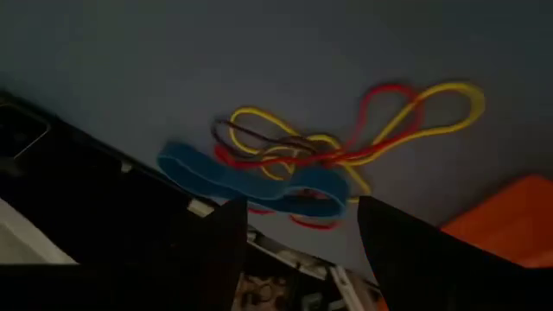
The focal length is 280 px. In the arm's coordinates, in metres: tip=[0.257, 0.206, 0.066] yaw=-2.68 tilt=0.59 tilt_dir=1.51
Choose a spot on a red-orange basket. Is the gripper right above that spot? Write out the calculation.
Red-orange basket: pixel (510, 225)
Spot straight below the gripper: (338, 102)
Error right in the picture ≈ 0.097 m
Error up in the picture ≈ -0.032 m
Picture right, in the arm's axes = (cos(yaw), sin(yaw)) = (cos(-2.68), sin(-2.68)) = (-0.895, -0.445)
Picture up, in the arm's axes = (-sin(yaw), cos(yaw)) = (0.445, -0.895)
Move = error right * picture right + error up * picture up = 0.097 * (-0.895, -0.445) + (-0.032) * (0.445, -0.895) = (-0.101, -0.015) m
Target = tip + move = (0.257, 0.206) + (-0.101, -0.015) = (0.156, 0.191) m
Length of the move = sqrt((-0.101)^2 + (-0.015)^2) = 0.102 m
Lined up (within 0.02 m)? 0.102 >= 0.02, so no
